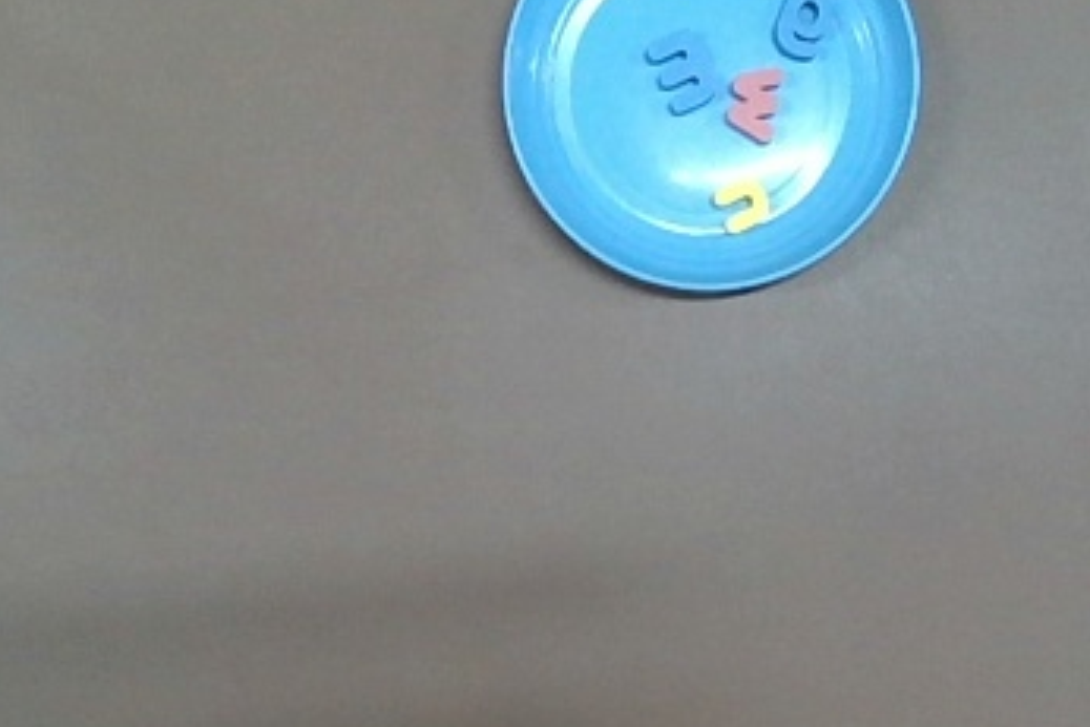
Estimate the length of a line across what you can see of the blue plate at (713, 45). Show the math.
Actual size ≈ 19.6 cm
Edge pixels: (505, 80), (918, 80)
Size in the image = 918 − 505 = 413 px
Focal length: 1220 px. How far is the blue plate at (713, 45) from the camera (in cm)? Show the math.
Distance from the camera = focal length × actual size ÷ size in the image = 1220 × 19.6 ÷ 413 = 57.9 cm
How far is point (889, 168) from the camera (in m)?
0.578
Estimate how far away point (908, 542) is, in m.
0.619
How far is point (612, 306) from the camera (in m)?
0.611
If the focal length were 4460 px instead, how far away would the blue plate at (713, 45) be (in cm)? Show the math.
Distance from the camera = focal length × actual size ÷ size in the image = 4460 × 19.6 ÷ 413 = 211.7 cm
